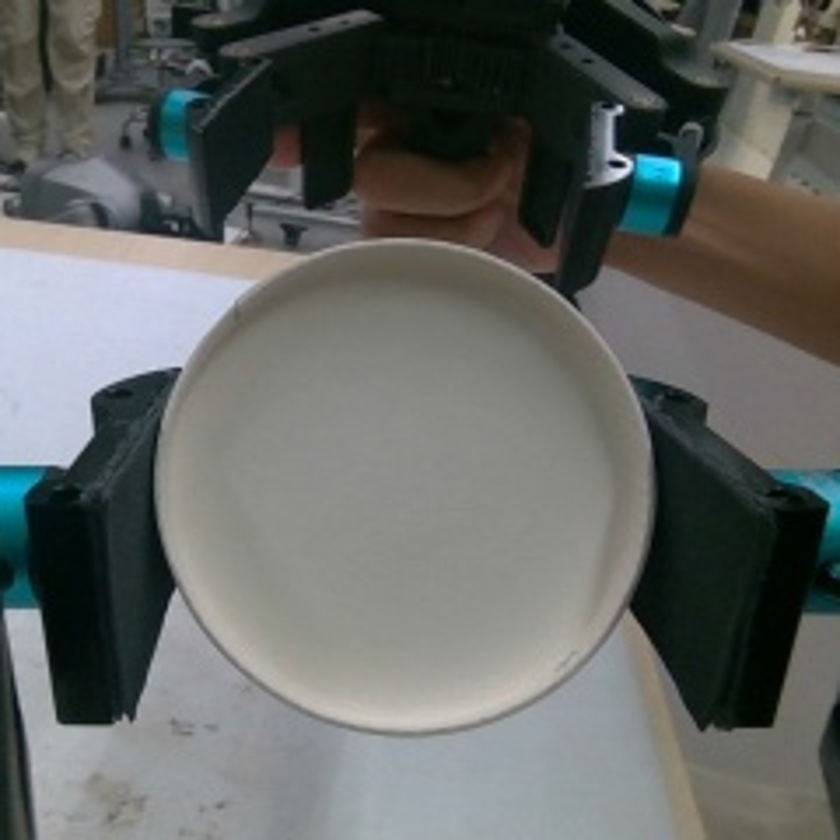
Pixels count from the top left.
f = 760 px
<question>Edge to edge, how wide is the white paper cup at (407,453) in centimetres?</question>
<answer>Looks like 5.3 centimeters.</answer>
